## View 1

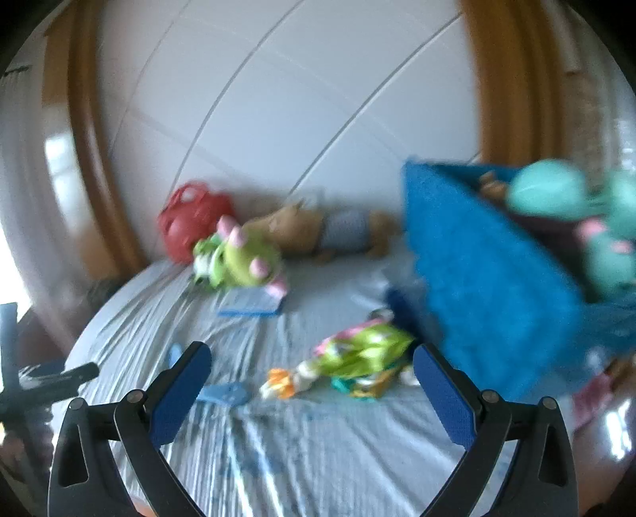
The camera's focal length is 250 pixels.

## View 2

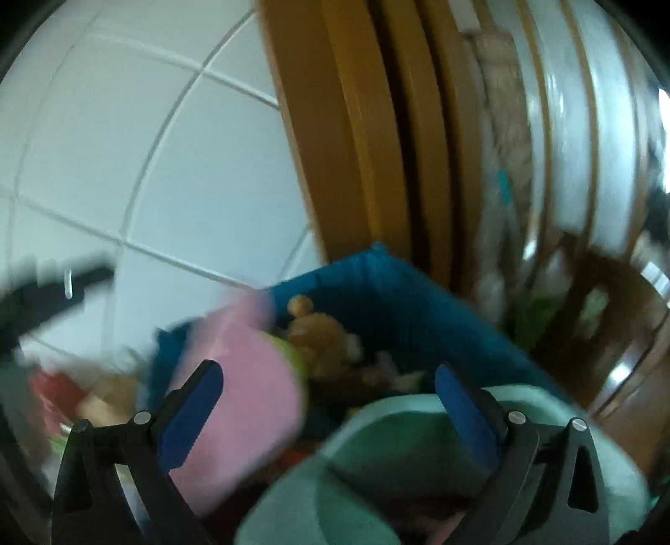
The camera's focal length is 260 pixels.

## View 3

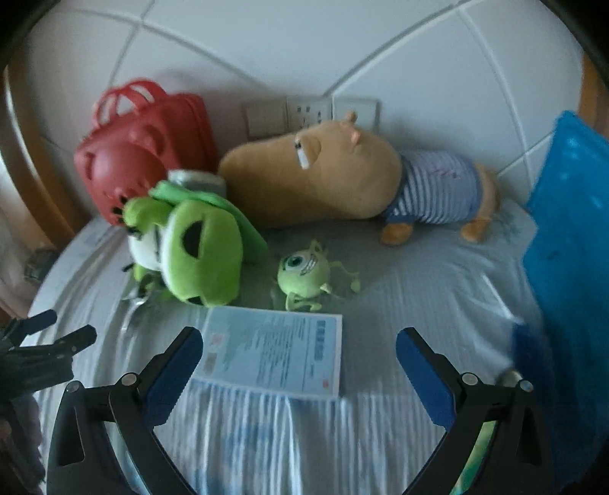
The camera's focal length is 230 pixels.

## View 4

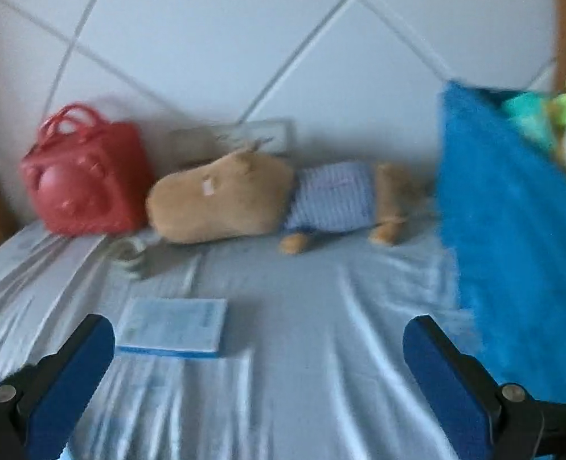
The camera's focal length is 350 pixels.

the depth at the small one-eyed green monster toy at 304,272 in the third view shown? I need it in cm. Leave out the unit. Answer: 26.3
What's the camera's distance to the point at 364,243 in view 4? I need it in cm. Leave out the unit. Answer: 61.6
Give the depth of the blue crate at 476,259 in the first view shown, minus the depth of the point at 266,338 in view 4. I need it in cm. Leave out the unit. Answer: -25.4
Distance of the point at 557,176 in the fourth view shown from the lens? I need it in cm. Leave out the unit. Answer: 20.1
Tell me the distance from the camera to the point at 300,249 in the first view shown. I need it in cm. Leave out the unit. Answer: 72.9
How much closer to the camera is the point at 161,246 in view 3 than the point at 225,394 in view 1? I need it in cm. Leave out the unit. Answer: 13.5
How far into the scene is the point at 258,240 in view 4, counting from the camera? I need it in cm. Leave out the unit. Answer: 65.7
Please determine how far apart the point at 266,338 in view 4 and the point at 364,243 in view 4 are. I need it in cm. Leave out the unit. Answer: 25.1
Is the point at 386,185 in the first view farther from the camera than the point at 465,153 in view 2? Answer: Yes
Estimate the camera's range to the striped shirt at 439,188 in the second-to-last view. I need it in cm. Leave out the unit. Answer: 28.7
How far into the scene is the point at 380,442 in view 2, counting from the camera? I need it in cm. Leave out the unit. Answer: 13.6
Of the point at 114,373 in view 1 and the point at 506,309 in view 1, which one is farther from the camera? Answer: point at 114,373 in view 1
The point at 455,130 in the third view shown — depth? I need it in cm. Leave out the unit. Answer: 35.7
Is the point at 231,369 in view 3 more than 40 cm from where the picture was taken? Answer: No
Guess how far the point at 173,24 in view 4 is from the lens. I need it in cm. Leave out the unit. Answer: 56.0
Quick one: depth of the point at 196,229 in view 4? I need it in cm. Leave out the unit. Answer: 61.4
